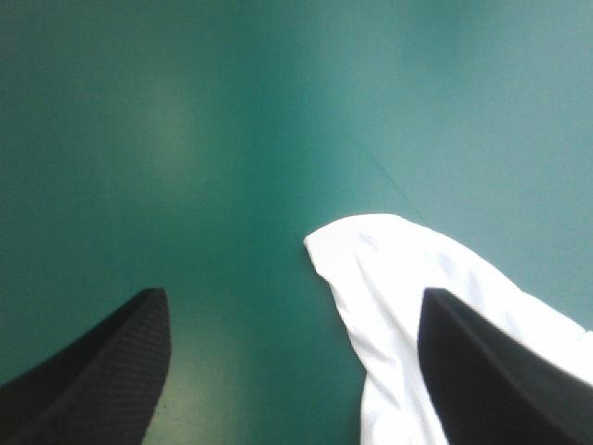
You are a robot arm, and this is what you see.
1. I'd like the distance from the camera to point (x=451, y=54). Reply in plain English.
It's 33.9 cm away.
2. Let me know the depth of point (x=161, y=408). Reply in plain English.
Around 30.8 cm.
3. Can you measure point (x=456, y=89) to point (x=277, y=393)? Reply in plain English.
That's roughly 24.4 cm.
